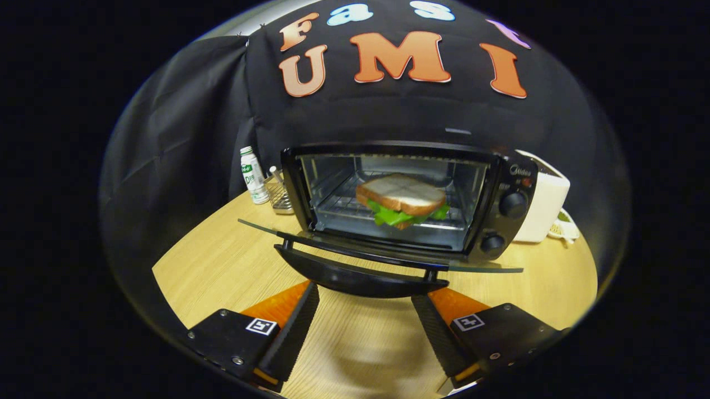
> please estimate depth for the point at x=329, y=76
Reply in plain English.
Somewhere near 56.4 cm.
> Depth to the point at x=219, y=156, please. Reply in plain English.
I'd say 71.9 cm.
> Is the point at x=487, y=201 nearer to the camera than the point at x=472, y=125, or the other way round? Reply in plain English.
The point at x=487, y=201 is closer to the camera.
